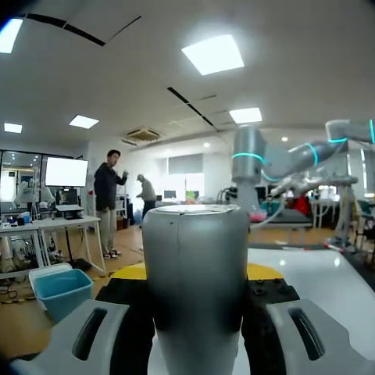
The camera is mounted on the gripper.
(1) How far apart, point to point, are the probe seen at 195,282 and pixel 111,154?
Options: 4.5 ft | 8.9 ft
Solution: 8.9 ft
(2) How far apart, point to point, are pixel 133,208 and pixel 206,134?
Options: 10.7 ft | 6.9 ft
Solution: 10.7 ft
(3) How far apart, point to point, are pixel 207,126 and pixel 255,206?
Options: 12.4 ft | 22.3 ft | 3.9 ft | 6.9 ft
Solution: 12.4 ft
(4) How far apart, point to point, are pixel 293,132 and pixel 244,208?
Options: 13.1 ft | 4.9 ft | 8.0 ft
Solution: 13.1 ft
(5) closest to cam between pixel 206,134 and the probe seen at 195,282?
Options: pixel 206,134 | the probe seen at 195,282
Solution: the probe seen at 195,282
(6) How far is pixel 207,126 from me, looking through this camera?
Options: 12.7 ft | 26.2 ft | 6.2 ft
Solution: 12.7 ft
